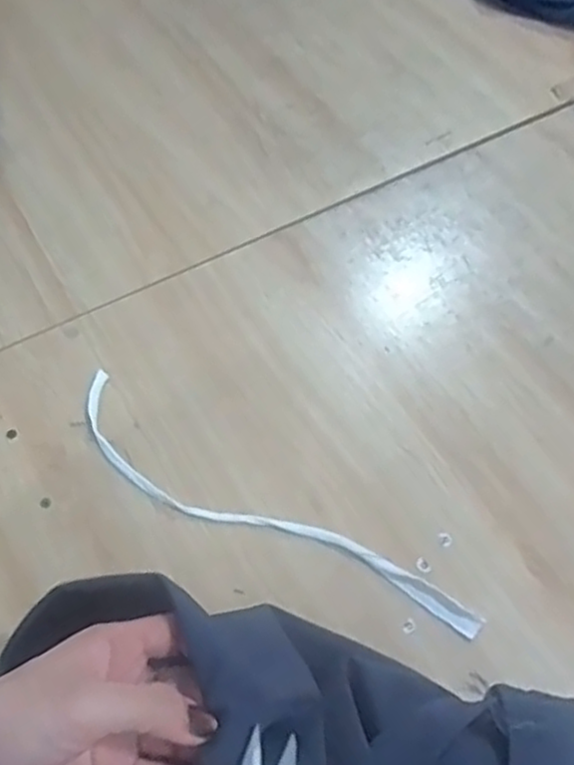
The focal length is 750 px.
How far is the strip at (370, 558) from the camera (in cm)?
54.4
